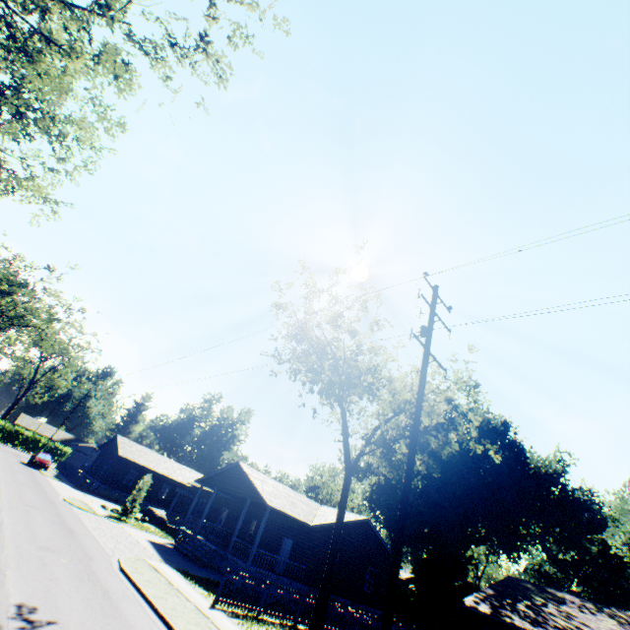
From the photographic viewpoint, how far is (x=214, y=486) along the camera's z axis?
2681 centimetres

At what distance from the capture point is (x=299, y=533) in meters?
24.3

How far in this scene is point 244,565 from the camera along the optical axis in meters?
19.5

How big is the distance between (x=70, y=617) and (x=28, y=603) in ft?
3.29

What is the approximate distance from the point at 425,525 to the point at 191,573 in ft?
94.4

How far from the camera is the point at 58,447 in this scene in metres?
60.3

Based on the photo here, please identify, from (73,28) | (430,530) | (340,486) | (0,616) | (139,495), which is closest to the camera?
(0,616)

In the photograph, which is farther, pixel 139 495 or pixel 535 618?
pixel 139 495

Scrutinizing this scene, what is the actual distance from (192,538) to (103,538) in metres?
8.51

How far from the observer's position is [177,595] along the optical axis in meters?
12.2

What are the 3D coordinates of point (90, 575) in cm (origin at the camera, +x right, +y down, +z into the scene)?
(-773, 895, 1083)

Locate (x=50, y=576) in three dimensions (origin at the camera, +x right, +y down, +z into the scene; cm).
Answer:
(-789, 780, 940)

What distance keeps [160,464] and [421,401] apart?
153ft

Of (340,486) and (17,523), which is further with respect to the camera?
(340,486)

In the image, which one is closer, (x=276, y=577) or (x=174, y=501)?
(x=276, y=577)

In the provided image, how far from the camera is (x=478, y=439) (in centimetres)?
3994

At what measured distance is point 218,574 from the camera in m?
20.2

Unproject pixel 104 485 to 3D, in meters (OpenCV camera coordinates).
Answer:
(-25.37, 20.62, 38.03)

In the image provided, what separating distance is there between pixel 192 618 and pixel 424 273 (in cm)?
1406

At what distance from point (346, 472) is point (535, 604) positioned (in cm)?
1052

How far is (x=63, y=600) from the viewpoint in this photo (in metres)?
8.24

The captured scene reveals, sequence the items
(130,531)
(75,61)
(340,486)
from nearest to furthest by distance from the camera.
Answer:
(75,61) < (130,531) < (340,486)

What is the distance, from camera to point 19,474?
86.5 feet
